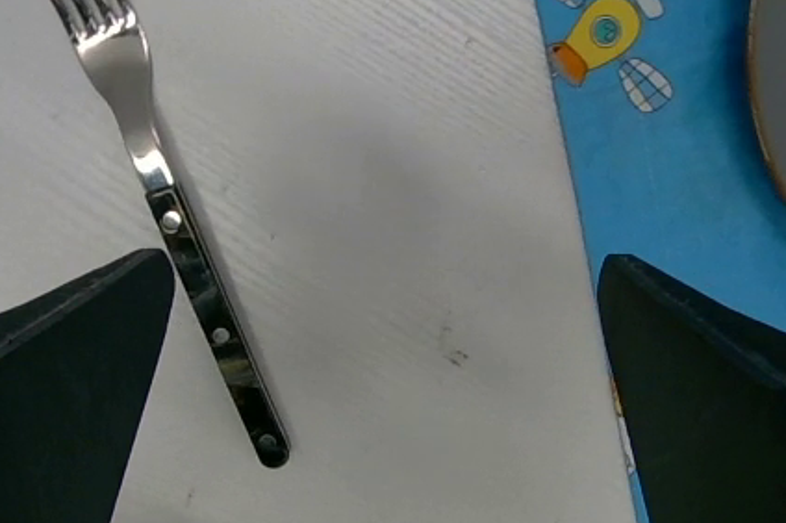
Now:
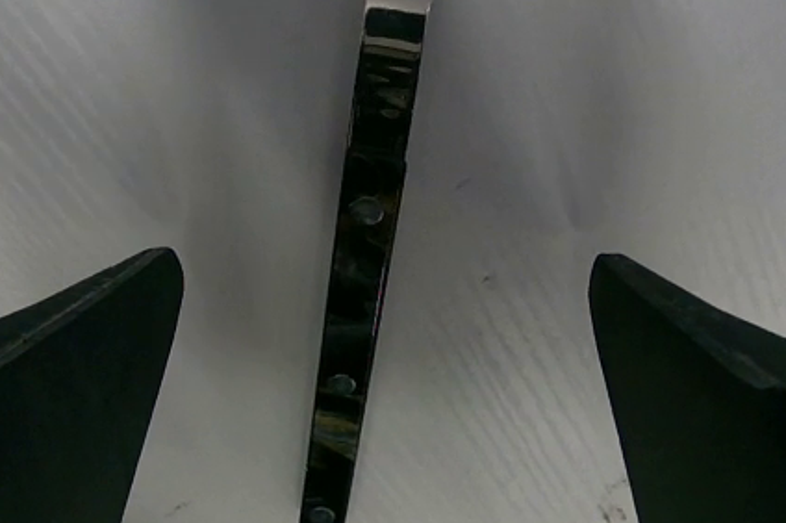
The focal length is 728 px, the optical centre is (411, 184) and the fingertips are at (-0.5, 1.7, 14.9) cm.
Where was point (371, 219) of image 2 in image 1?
[176, 225]
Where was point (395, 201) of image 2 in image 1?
[184, 209]
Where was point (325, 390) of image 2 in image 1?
[215, 345]
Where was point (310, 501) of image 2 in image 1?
[254, 434]
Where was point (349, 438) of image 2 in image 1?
[248, 371]
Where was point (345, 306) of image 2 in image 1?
[193, 283]
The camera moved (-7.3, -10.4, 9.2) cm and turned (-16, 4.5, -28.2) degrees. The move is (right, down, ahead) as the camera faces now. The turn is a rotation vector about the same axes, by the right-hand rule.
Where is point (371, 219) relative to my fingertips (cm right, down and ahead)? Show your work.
Same point in image 1: (176, 225)
Lens distortion: small
Without the rotation = (176, 225) rotated by (16, -4.5, 28.2) degrees = (161, -116)
Disparity in y = -116 - 219 = -335 px
Pixels from centre = -116 - 184 = -300 px
Depth = (focal length * move down - pixels from centre * move ahead) / disparity = (728 * (-10.4) - (-300) * 9.2) / (-335) = (-7571.2 - (-2760)) / (-335) = -4811.2 / (-335) = 14.4 cm
Right of the camera = (x - centre x) * depth / focal length = (371 - 411) * 14.4 / 728 = -0.8 cm
Down from the camera = (y - centre y) * depth / focal length = (219 - 184) * 14.4 / 728 = 0.7 cm
Offset = (right, down, depth) - fingertips = (-0.8, 0.7, 14.4) - (-0.5, 1.7, 14.9) = (-0.3, -1.0, -0.5) cm
If I closed now, would that point be between the fingertips? maybe
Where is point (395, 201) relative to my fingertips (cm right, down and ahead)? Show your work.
Same point in image 1: (184, 209)
Lens distortion: small
Without the rotation = (184, 209) rotated by (16, -4.5, 28.2) degrees = (176, -128)
Disparity in y = -128 - 201 = -329 px
Pixels from centre = -128 - 184 = -312 px
Depth = (focal length * move down - pixels from centre * move ahead) / disparity = (728 * (-10.4) - (-312) * 9.2) / (-329) = (-7571.2 - (-2870.4)) / (-329) = -4700.8 / (-329) = 14.3 cm
Right of the camera = (x - centre x) * depth / focal length = (395 - 411) * 14.3 / 728 = -0.3 cm
Down from the camera = (y - centre y) * depth / focal length = (201 - 184) * 14.3 / 728 = 0.3 cm
Offset = (right, down, depth) - fingertips = (-0.3, 0.3, 14.3) - (-0.5, 1.7, 14.9) = (0.2, -1.4, -0.6) cm
If I closed now, would that point be between the fingertips? maybe
